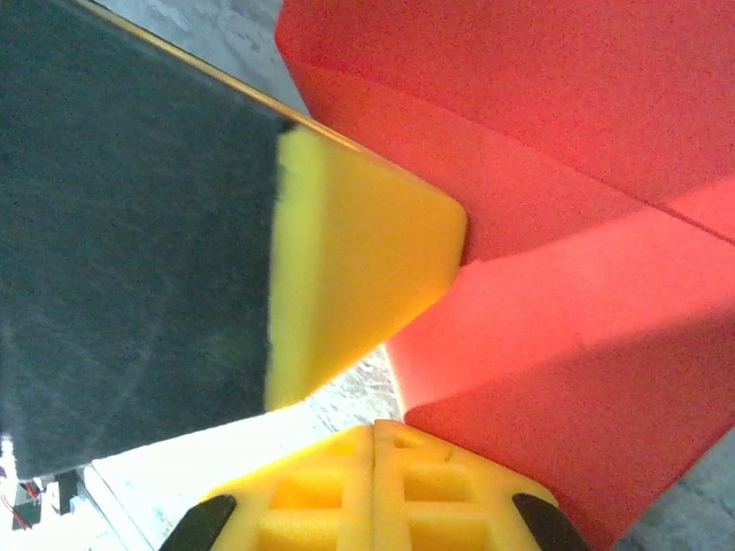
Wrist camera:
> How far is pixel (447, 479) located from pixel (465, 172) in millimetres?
~50 mm.
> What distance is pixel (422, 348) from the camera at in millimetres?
~88 mm.
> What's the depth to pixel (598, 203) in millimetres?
~64 mm.
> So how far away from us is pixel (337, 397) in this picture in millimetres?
~108 mm.
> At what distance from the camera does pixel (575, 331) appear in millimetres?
~70 mm.
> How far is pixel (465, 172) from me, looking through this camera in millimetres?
~76 mm.
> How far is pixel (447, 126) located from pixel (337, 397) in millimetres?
~67 mm.
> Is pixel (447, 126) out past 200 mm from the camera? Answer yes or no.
No.
